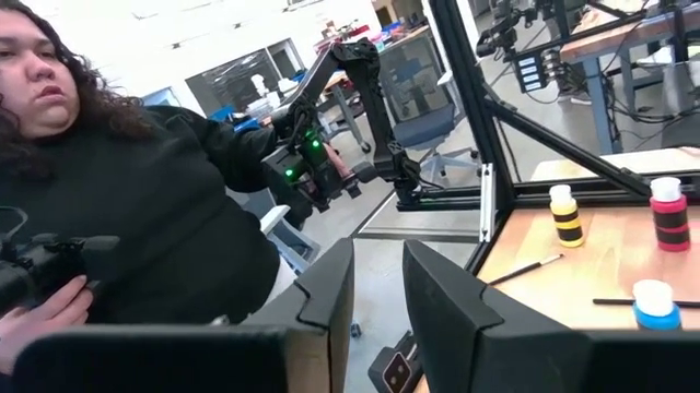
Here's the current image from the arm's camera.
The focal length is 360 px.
the white cap @ (652, 290) side-to-side offset from the gripper axis = 27.5cm right
planar gripper move to the blue bottle = 27.8cm right, then 16.4cm down
the blue bottle forward separation from the fingertips along the approach axis = 17.3cm
wrist-cam vertical offset from the tool axis to the white cap @ (652, 290) = 14.6cm down
